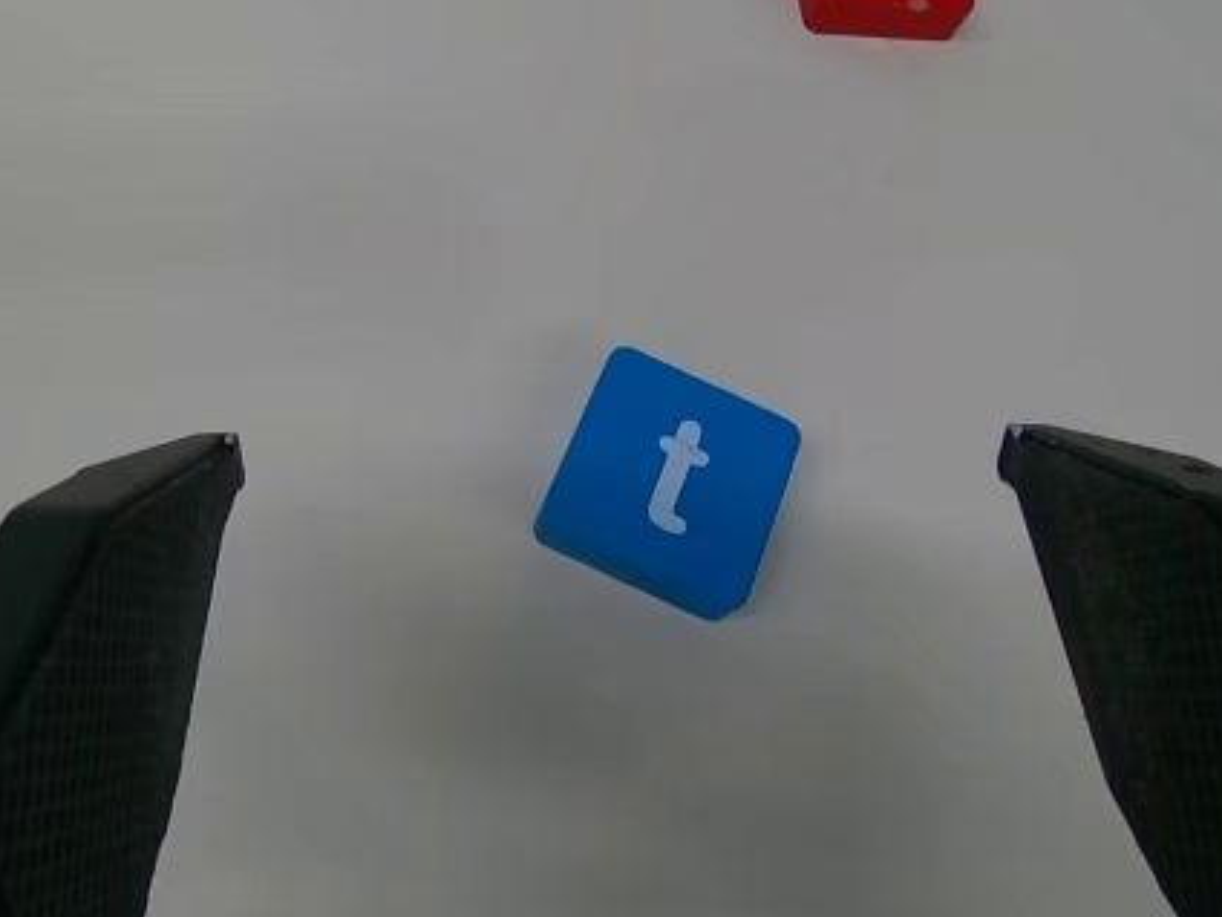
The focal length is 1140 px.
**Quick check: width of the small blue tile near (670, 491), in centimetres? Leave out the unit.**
3.2

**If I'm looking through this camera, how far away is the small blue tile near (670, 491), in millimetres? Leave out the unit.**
167

